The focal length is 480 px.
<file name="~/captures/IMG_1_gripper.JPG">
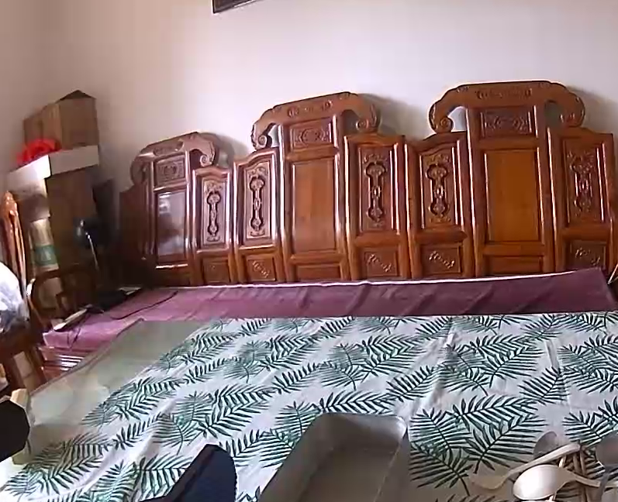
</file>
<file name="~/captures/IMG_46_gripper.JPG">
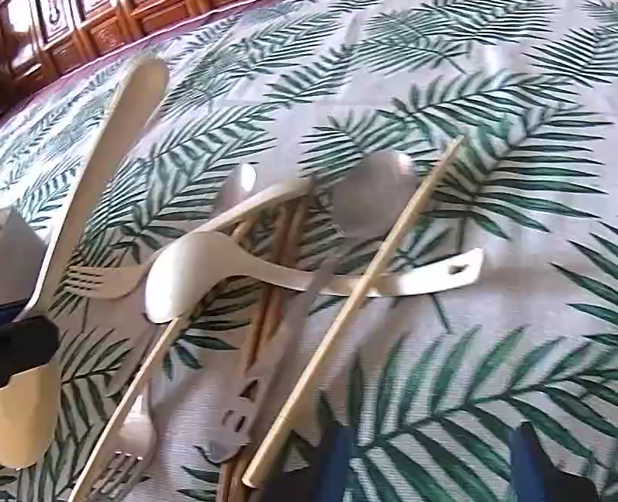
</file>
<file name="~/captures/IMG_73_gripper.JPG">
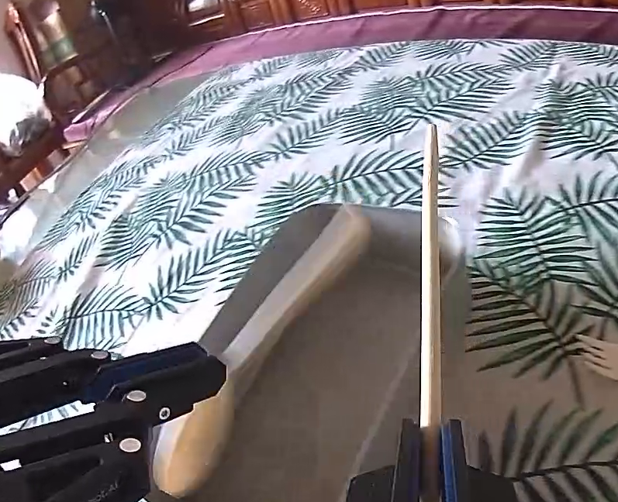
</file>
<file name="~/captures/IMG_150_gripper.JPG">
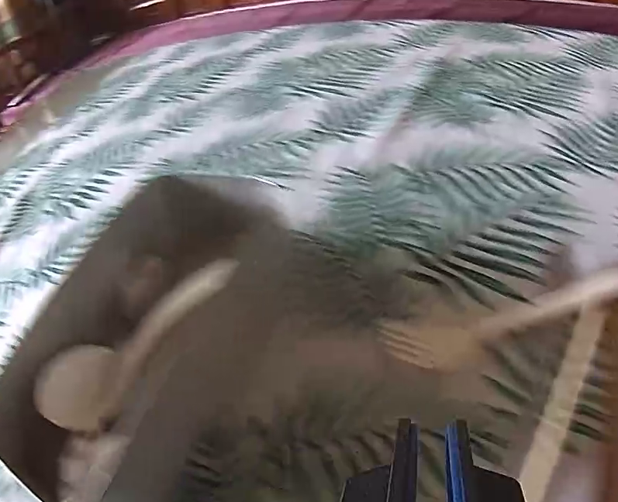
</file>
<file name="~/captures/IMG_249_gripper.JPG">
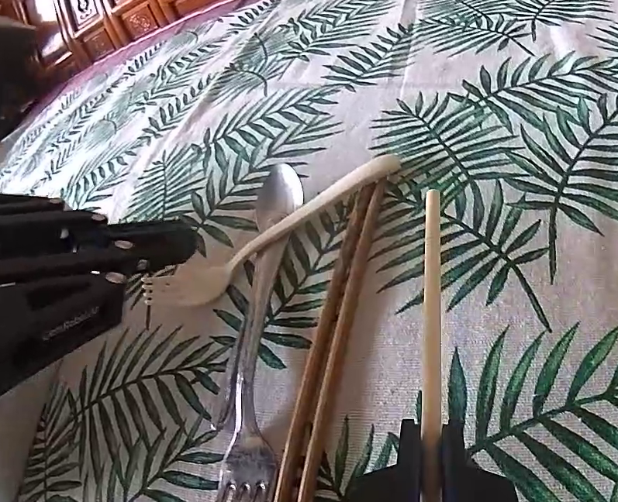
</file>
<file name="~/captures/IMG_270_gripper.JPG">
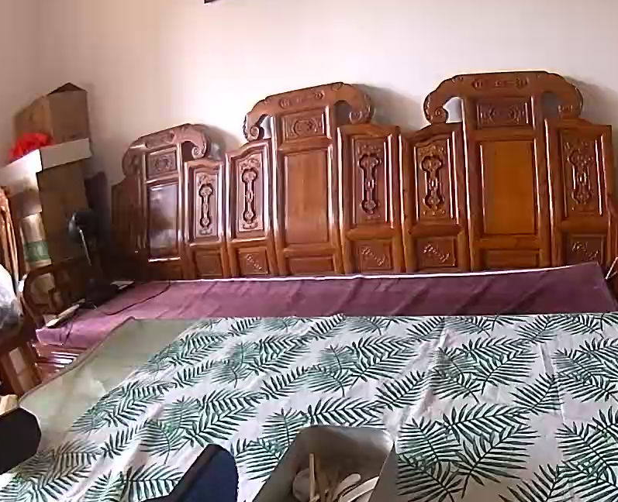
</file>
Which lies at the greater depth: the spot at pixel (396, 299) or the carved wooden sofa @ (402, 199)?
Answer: The carved wooden sofa @ (402, 199).
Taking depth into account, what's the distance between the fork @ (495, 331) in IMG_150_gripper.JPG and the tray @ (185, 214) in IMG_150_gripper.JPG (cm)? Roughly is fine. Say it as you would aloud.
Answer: Twenty-two centimetres.
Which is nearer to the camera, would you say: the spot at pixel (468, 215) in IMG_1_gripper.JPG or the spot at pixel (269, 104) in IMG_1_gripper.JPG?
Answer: The spot at pixel (468, 215) in IMG_1_gripper.JPG.
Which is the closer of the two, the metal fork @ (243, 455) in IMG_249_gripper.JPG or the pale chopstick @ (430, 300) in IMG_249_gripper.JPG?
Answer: The pale chopstick.
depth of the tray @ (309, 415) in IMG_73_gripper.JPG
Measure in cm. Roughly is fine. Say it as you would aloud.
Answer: Twenty-six centimetres.
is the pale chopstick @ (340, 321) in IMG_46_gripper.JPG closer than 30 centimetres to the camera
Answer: Yes.
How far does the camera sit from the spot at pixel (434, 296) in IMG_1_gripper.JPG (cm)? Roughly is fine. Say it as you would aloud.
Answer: One hundred thirty-six centimetres.
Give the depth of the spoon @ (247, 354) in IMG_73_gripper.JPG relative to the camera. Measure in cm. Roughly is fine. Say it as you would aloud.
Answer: Twenty-eight centimetres.
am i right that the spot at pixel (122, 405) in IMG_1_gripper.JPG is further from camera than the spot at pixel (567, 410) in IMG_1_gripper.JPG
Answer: Yes.
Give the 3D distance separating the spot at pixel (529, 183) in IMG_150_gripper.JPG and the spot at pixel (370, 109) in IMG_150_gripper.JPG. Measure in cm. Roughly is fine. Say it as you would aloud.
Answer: Seventeen centimetres.
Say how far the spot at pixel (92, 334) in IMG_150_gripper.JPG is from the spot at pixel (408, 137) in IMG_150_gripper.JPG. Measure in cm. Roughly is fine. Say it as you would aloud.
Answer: Twenty-eight centimetres.
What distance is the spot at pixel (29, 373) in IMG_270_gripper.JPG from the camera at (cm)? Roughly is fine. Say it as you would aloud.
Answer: One hundred eighty-six centimetres.
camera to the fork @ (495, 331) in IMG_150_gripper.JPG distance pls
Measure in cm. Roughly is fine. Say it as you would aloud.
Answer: Twenty-three centimetres.
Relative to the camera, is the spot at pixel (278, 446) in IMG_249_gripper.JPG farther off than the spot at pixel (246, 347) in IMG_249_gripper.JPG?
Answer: No.
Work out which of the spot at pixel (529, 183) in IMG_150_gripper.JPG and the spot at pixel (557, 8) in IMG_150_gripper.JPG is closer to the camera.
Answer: The spot at pixel (529, 183) in IMG_150_gripper.JPG.
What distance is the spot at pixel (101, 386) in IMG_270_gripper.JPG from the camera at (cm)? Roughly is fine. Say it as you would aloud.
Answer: Ninety centimetres.
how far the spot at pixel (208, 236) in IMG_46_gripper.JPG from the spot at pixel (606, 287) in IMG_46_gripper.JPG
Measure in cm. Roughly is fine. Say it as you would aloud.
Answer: Eighteen centimetres.
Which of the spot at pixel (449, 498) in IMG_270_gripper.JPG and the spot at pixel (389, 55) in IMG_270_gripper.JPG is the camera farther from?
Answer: The spot at pixel (389, 55) in IMG_270_gripper.JPG.
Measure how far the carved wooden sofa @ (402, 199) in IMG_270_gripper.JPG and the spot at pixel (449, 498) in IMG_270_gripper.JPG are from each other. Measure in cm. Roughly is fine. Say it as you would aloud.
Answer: One hundred twenty-two centimetres.
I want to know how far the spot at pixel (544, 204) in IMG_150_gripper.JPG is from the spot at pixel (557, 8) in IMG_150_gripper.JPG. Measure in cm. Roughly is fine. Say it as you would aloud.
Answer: Eighty-seven centimetres.
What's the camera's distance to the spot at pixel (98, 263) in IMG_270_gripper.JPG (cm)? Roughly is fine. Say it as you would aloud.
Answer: Two hundred centimetres.
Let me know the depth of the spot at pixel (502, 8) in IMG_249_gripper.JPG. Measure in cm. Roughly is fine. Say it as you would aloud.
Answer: Thirty-four centimetres.
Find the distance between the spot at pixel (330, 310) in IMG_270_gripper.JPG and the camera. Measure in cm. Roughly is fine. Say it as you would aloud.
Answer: One hundred thirty-five centimetres.
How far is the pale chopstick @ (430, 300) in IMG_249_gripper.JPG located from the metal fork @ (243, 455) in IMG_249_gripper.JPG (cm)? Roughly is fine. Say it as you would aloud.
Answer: Ten centimetres.
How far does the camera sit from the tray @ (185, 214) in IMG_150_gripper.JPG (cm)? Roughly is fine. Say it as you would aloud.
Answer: Thirty-three centimetres.
